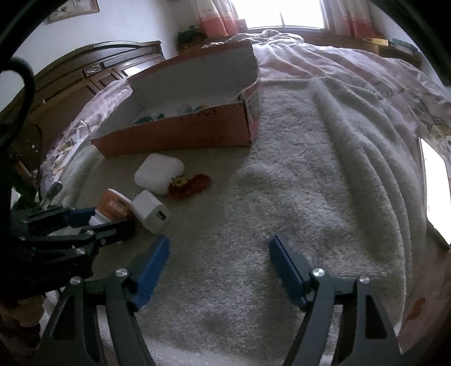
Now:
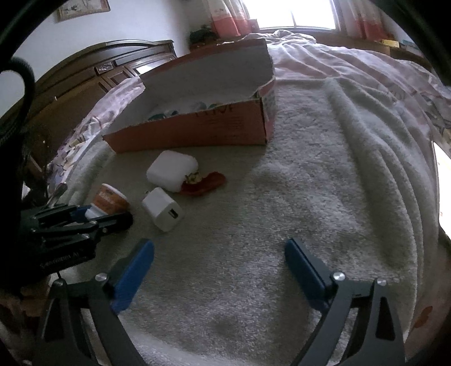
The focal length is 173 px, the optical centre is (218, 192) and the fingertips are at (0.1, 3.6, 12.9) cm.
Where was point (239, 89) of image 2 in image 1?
[224, 91]
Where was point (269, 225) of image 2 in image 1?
[253, 223]
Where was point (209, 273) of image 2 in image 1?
[197, 272]
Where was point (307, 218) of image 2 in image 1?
[291, 216]
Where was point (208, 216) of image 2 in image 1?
[194, 217]
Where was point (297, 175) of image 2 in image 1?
[281, 174]
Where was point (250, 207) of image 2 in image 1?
[235, 207]
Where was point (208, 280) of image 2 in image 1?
[197, 279]
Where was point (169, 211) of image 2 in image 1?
[156, 213]
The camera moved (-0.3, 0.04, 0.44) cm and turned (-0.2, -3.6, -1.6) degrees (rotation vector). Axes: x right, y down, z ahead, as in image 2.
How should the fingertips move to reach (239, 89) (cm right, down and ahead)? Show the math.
Match in image 1: (224, 91)
Lens distortion: too large to triangulate
Depth by eye ≈ 26.8 cm
Right of the camera ≈ 3.9 cm
Down from the camera ≈ -18.5 cm
Offset = (right, down, depth) - fingertips = (3.9, -18.5, 26.8) - (0.1, 3.6, 12.9) = (3.8, -22.1, 13.9) cm
Would closing now pinch that exact spot? no
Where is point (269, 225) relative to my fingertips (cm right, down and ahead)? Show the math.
Match in image 1: (253, 223)
Lens distortion: small
Corrected for the turn = (253, 223) rotated by (0.2, 3.6, 1.6) degrees = (264, 224)
Disparity in x = 264 - 269 = -5 px, too small to triangulate
Depth by eye ≈ 12.5 cm
Right of the camera = (x - centre x) × depth / focal length = (269 - 218) × 12.5 / 173 = 3.7 cm
Down from the camera = (y - centre y) × depth / focal length = (225 - 192) × 12.5 / 173 = 2.4 cm
Offset = (right, down, depth) - fingertips = (3.7, 2.4, 12.5) - (0.1, 3.6, 12.9) = (3.6, -1.2, -0.4) cm
Would closing now pinch that exact spot? maybe
